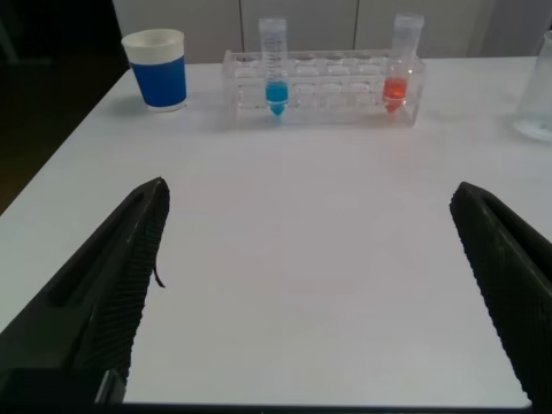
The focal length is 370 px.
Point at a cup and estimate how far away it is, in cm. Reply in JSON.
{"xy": [168, 84], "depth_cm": 48.5}
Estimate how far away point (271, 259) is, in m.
0.304
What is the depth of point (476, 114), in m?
0.487
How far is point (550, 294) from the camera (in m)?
0.077
